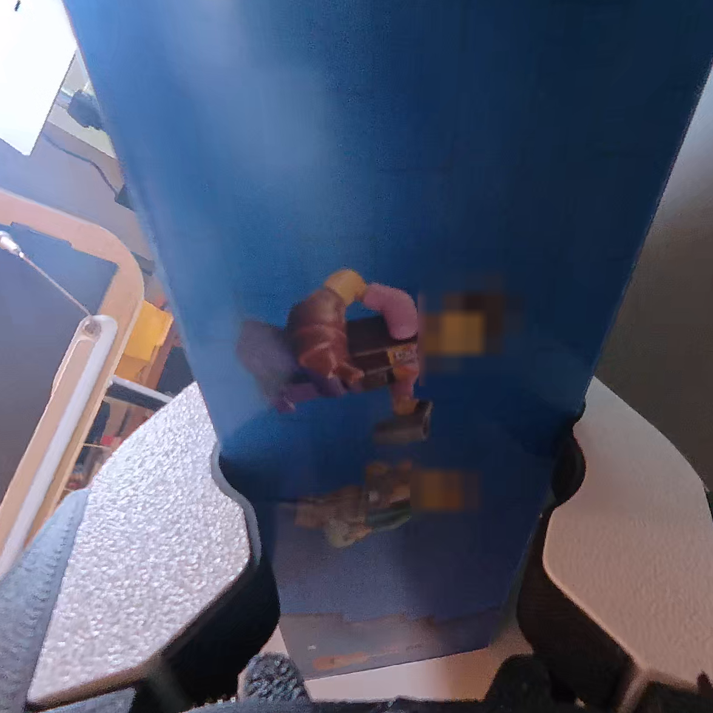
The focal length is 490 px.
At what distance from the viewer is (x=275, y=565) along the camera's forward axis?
112mm

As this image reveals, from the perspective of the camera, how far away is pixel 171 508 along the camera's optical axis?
83 mm

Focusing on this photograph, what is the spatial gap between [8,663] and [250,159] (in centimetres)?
6.8

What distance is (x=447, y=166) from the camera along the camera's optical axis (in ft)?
0.215

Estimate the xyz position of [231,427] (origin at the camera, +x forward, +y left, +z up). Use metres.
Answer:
(0.089, 0.022, -0.013)

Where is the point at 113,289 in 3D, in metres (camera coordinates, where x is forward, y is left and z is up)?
(0.371, 0.170, 0.044)

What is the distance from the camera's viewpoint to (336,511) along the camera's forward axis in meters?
0.104

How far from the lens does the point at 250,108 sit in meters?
0.061

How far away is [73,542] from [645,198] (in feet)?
0.329

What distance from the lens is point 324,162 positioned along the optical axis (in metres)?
0.064

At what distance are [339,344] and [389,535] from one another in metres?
0.054

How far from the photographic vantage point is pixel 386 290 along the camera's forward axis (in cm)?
7.5

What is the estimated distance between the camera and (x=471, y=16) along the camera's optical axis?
0.056m

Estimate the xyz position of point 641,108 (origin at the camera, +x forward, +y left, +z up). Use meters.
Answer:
(0.063, -0.036, 0.031)

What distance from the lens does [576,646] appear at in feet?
0.200
